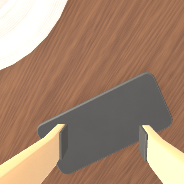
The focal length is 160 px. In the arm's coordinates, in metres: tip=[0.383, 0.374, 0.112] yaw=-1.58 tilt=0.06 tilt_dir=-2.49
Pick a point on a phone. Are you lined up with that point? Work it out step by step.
Phone: pixel (109, 121)
Where the gripper would land: (102, 116)
Error right in the picture: about 0.009 m
Error up in the picture: about -0.006 m
Picture right, in the arm's axes = (cos(yaw), sin(yaw)) = (cos(-1.58), sin(-1.58)) = (-0.009, -1.000)
Picture up, in the arm's axes = (-sin(yaw), cos(yaw)) = (1.000, -0.009)
Move = error right * picture right + error up * picture up = 0.009 * (-0.009, -1.000) + (-0.006) * (1.000, -0.009) = (-0.006, -0.009) m
Target = tip + move = (0.383, 0.374) + (-0.006, -0.009) = (0.377, 0.365) m
Length of the move = sqrt((-0.006)^2 + (-0.009)^2) = 0.011 m
Lined up (within 0.02 m)? 0.011 < 0.02, so yes
